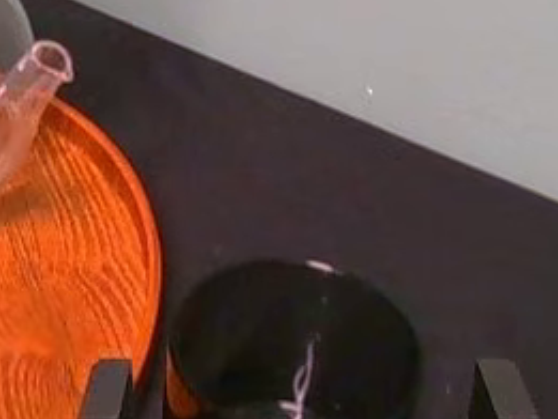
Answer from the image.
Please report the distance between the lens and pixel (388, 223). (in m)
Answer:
0.369 m
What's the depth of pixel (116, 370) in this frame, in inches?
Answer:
6.9 in
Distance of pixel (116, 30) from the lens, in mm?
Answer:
499 mm
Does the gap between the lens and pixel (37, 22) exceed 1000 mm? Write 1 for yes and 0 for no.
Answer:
0
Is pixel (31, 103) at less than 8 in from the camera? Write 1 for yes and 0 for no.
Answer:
0
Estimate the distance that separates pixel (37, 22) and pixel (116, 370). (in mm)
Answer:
372 mm
